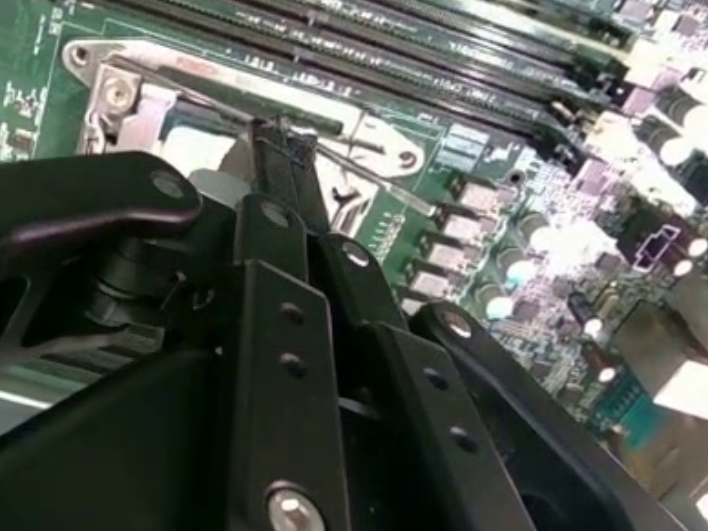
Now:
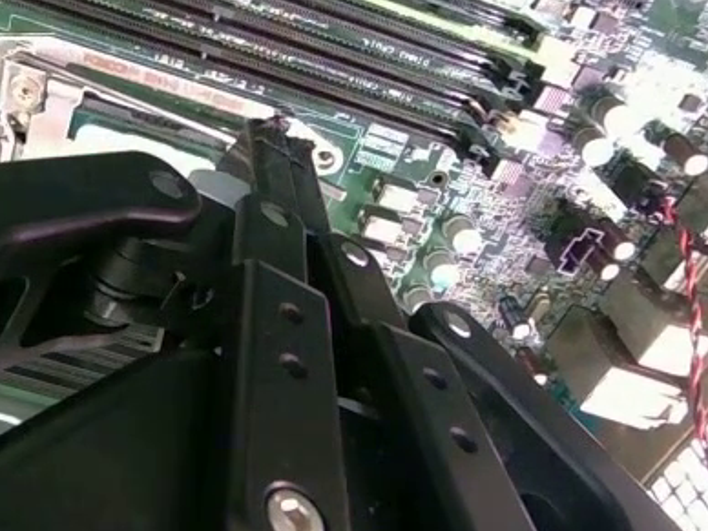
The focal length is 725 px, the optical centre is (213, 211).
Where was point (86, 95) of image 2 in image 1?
[179, 98]
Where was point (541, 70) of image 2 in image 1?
[625, 71]
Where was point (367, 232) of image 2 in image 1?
[446, 230]
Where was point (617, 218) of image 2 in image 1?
[686, 214]
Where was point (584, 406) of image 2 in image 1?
[657, 398]
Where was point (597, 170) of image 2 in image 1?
[670, 169]
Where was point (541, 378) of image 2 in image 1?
[609, 372]
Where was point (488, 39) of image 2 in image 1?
[578, 42]
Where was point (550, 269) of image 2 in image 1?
[621, 265]
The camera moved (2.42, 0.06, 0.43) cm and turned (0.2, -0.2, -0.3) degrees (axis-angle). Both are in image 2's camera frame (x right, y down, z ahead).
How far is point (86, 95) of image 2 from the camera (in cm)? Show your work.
In image 1: (179, 98)
Lens distortion: small
With the camera's turn undone = (179, 98) rotated by (-0.2, 0.2, 0.3) degrees = (182, 100)
Disparity in x = 182 - 86 = 96 px
Pixels from centre = 182 - 213 = -31 px
Depth = (focal length * move right - pixels from centre * move ahead) / disparity = (725 * 2.42 - (-31) * 0.43) / 96 = (1754.5 - (-13.33)) / 96 = 1767.83 / 96 = 18.4 cm
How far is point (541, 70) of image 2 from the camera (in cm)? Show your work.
In image 1: (625, 71)
Lens distortion: small
With the camera's turn undone = (625, 71) rotated by (-0.2, 0.2, 0.3) degrees = (629, 76)
Disparity in x = 629 - 541 = 88 px
Pixels from centre = 629 - 213 = 416 px
Depth = (focal length * move right - pixels from centre * move ahead) / disparity = (725 * 2.42 - 416 * 0.43) / 88 = (1754.5 - 178.88) / 88 = 1575.62 / 88 = 17.9 cm
